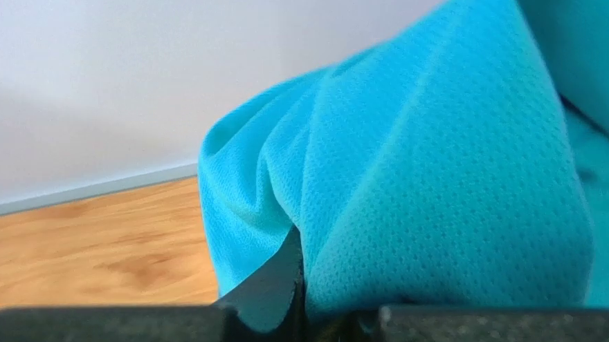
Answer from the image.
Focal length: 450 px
How big is the depth gap between pixel (82, 278) and pixel (539, 184)?
=> roughly 65.8 cm
If you measured from the camera, would pixel (366, 270) or pixel (210, 45) be closer?
=> pixel (366, 270)
Of pixel (57, 57) and pixel (166, 222), which has the smaller depth?
=> pixel (57, 57)
Guess how far pixel (381, 296) is from the lens.
=> roughly 8.0 cm
how far between pixel (381, 296) and pixel (166, 222)
=> roughly 69.5 cm
Any idea how far pixel (82, 278) is from pixel (210, 45)?
=> roughly 44.4 cm
